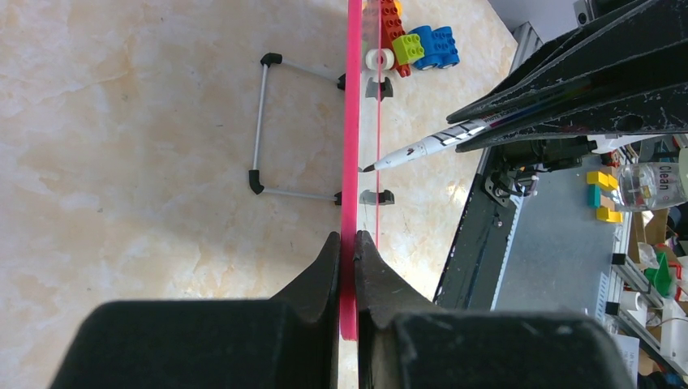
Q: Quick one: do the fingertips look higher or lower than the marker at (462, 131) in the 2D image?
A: lower
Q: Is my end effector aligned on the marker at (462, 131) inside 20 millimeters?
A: no
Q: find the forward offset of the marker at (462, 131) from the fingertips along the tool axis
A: about 66 millimeters
